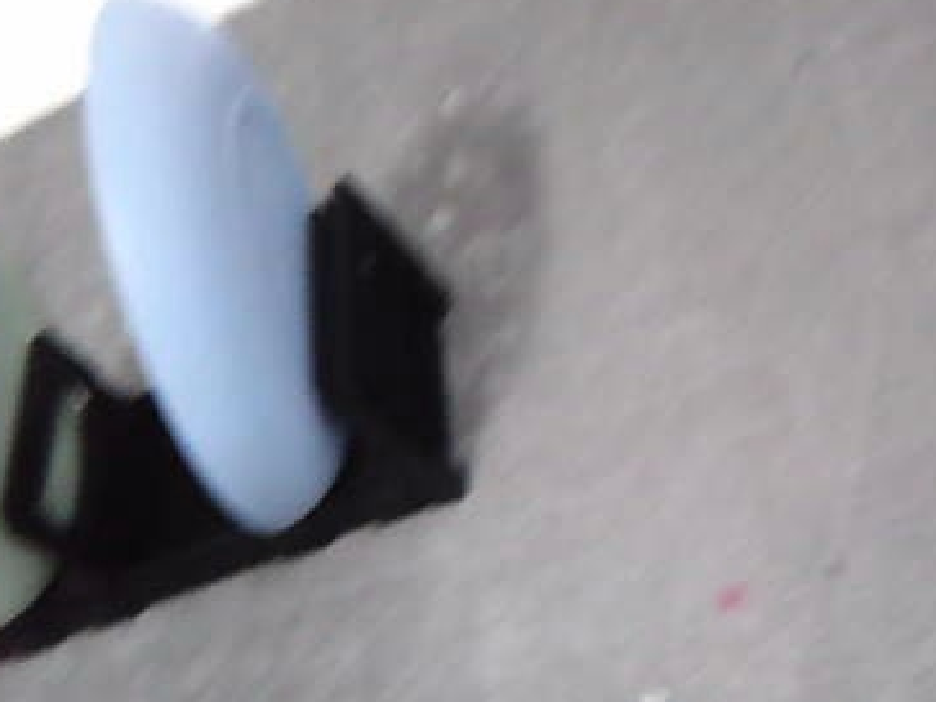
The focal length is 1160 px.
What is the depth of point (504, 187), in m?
0.546
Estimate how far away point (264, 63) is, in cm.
68.3
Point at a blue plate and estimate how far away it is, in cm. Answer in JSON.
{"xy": [192, 163], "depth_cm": 35.6}
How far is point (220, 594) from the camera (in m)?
0.500
